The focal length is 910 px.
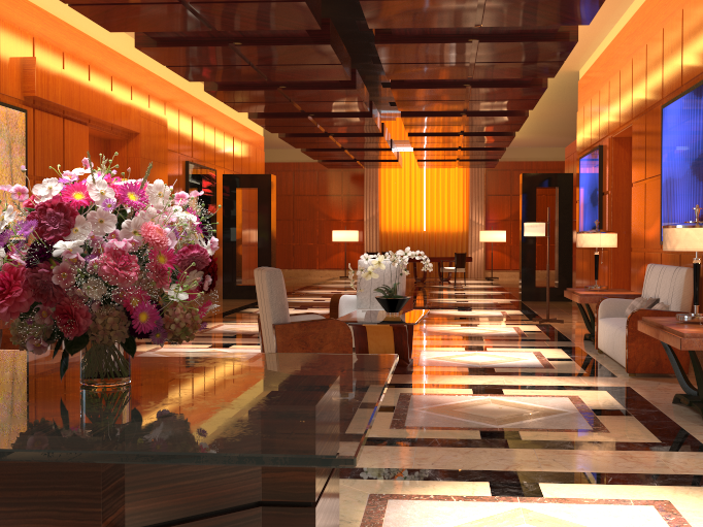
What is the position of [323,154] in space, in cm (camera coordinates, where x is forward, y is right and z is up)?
(2221, -68, 265)

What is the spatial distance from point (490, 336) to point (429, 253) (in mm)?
18333

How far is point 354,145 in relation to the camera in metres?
20.3

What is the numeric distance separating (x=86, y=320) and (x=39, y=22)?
29.8 ft

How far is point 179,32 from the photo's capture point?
9.77 meters

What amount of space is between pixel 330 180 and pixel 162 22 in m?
20.8

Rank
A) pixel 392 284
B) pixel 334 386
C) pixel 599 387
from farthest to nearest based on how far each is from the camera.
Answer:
pixel 392 284, pixel 599 387, pixel 334 386

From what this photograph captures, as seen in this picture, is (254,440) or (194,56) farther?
(194,56)

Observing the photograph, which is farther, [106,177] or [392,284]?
[392,284]

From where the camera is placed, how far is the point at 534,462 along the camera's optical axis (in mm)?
4767

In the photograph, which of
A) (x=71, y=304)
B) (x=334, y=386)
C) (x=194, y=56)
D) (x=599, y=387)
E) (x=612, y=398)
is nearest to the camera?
(x=71, y=304)

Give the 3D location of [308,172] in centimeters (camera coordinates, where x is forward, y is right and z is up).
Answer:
(2977, -139, 295)

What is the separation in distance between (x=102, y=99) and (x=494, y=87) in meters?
5.25

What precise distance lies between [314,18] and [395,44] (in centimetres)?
140

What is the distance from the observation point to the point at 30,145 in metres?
10.3

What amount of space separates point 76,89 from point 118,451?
397 inches

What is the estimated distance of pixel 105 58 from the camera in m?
12.6

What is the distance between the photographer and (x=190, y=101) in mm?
16664

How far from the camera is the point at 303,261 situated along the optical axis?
29.9m

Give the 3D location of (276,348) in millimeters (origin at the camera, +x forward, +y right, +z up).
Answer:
(6443, -524, -594)

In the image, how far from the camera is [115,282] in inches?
93.0

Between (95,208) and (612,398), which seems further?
(612,398)

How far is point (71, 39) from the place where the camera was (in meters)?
11.4
